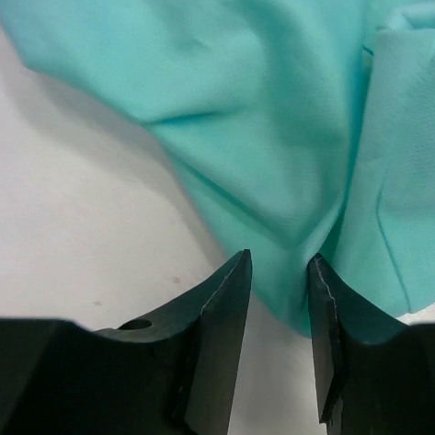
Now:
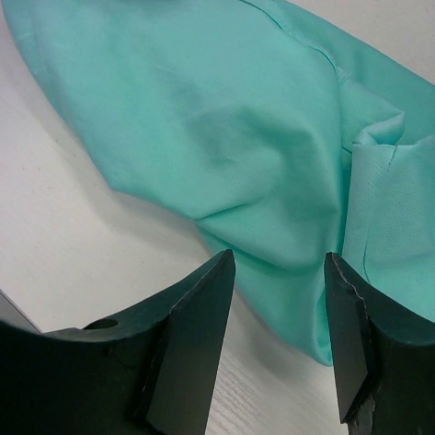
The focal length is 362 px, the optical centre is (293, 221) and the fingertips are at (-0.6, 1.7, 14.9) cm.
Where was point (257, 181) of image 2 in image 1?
[236, 81]
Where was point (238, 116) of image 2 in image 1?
out of view
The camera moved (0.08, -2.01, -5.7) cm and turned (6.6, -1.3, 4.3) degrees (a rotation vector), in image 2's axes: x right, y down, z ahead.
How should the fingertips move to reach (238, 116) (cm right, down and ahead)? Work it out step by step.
In image 1: out of view, so can't triangulate
Estimated depth ≈ 20.0 cm
Right of the camera = (x − centre x) × depth / focal length = (238 − 293) × 20.0 / 362 = -3.0 cm
Down from the camera = (y − centre y) × depth / focal length = (116 − 221) × 20.0 / 362 = -5.8 cm
Offset = (right, down, depth) − fingertips = (-3.0, -5.8, 20.0) − (-0.6, 1.7, 14.9) = (-2.4, -7.5, 5.1) cm
If I closed now, would that point be between the fingertips? no
